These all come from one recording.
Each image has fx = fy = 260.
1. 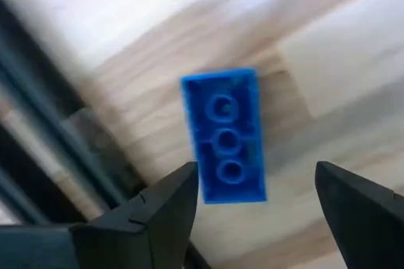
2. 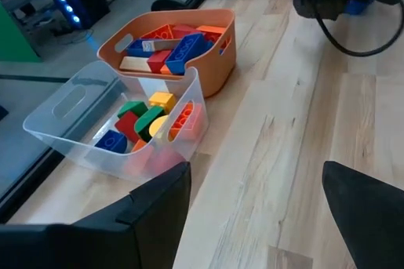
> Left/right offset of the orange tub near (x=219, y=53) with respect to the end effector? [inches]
About 1.2 inches to the left, I think.
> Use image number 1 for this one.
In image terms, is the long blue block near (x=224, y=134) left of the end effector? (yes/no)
yes
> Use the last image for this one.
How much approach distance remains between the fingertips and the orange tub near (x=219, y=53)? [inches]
I'd say 10.9 inches.
